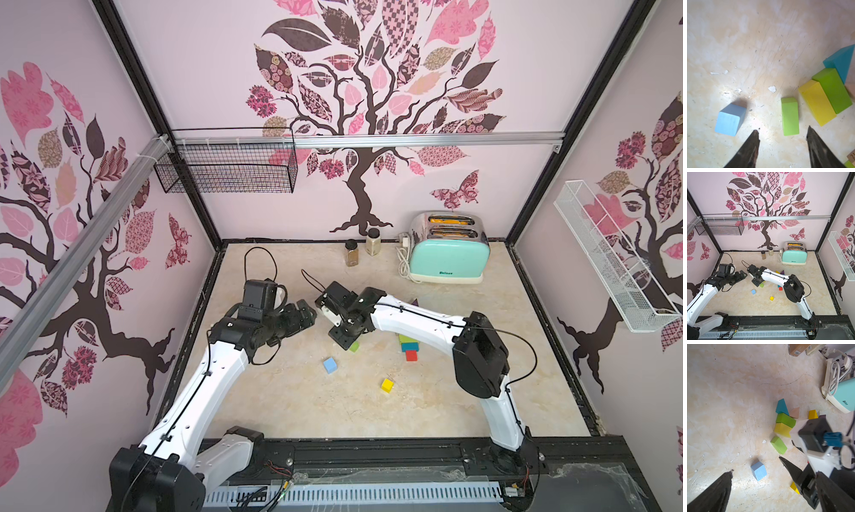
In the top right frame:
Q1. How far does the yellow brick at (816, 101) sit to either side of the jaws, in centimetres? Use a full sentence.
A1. The left/right gap between the gripper fingers and the yellow brick at (816, 101) measures 4.9 cm to the right.

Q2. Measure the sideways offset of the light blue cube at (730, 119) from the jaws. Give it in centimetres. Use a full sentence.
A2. The TCP must translate sideways to align with the light blue cube at (730, 119), by 7.6 cm to the left.

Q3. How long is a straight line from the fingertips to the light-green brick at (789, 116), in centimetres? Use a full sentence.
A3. The Euclidean distance from the gripper fingertips to the light-green brick at (789, 116) is 5.1 cm.

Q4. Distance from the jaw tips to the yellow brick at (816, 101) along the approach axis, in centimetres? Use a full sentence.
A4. Projected onto the approach axis, the distance from the fingertips to the yellow brick at (816, 101) comes to 5.1 cm.

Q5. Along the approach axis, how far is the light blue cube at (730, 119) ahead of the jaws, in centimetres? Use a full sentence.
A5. Ignoring sideways offset, the light blue cube at (730, 119) is ahead of the fingertips along the approach axis by 3.4 cm.

